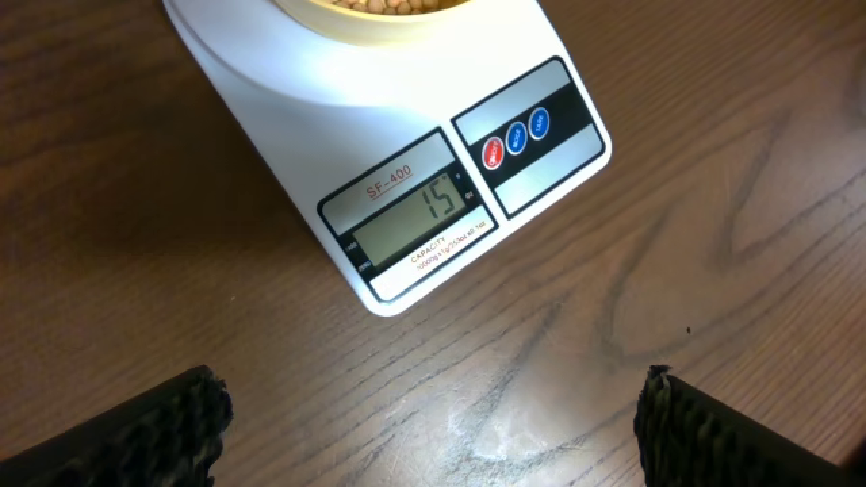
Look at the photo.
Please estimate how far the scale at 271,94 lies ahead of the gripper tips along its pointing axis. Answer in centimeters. 11.4 centimeters
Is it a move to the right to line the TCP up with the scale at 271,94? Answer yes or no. no
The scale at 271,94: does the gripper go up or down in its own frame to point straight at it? up
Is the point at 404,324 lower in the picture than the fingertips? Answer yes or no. no
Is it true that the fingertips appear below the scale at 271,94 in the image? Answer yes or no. yes
